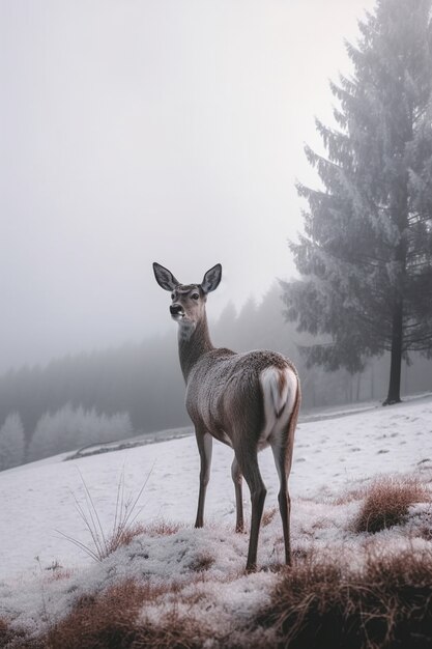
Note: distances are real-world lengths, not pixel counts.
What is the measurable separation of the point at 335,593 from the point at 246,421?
147cm

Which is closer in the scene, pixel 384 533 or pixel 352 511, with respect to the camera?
pixel 384 533

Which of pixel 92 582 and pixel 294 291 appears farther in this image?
pixel 294 291

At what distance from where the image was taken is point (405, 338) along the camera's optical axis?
17875 millimetres

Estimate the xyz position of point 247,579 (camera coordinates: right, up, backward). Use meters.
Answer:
(0.19, -1.59, -2.78)

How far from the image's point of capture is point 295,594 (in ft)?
7.04

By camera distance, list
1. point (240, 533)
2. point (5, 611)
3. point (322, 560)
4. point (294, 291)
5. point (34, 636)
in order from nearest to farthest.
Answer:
1. point (322, 560)
2. point (34, 636)
3. point (5, 611)
4. point (240, 533)
5. point (294, 291)

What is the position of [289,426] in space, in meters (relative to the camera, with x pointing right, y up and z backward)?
(0.56, -0.78, -3.41)

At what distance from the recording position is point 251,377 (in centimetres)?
340

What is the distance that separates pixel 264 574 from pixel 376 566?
925 mm

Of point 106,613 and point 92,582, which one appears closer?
point 106,613

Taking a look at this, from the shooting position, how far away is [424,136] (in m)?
15.4

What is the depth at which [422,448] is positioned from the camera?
8141 millimetres

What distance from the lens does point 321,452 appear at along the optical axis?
9.72 meters

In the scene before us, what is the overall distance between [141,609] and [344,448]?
799 cm

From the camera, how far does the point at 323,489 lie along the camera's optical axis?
673 cm

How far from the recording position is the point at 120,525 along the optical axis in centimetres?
464

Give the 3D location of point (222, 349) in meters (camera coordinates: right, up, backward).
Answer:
(0.07, -0.28, -4.98)

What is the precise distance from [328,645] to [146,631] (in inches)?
35.4

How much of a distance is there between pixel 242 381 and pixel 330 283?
13.5m

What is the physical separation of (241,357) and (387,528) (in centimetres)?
182

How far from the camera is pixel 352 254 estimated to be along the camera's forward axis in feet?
54.4

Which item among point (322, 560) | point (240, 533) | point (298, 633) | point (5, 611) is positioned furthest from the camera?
point (240, 533)
